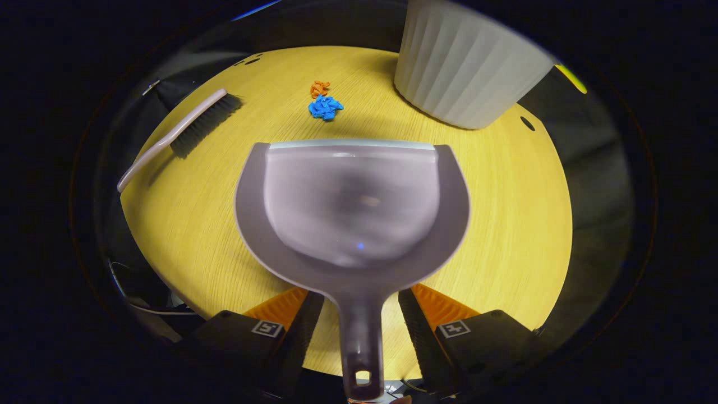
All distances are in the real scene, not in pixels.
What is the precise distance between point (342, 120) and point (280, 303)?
8.60 inches

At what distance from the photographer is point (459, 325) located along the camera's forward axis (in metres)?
0.062

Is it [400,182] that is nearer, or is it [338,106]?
[400,182]

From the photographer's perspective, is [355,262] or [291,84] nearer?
[355,262]

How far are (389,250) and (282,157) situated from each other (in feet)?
0.457

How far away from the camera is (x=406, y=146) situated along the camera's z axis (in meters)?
0.156

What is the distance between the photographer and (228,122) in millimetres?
192

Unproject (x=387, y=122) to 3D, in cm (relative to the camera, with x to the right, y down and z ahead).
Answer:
(3.4, -11.7, 19.7)

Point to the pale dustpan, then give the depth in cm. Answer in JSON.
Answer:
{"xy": [350, 208], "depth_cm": 15.7}

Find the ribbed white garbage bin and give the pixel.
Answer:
(470, 68)

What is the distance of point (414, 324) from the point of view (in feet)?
0.290

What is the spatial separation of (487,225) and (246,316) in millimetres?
229

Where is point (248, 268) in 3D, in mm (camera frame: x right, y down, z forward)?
(-104, 66, 135)

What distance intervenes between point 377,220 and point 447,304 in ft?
0.319

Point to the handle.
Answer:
(359,330)

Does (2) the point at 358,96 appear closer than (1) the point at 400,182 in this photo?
No

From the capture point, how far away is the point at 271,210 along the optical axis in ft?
0.493

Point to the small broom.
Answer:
[179, 132]

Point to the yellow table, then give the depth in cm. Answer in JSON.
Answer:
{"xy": [504, 224], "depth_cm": 16.1}

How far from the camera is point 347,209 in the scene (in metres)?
0.157

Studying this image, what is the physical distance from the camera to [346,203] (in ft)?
0.517

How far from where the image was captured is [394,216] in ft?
0.515
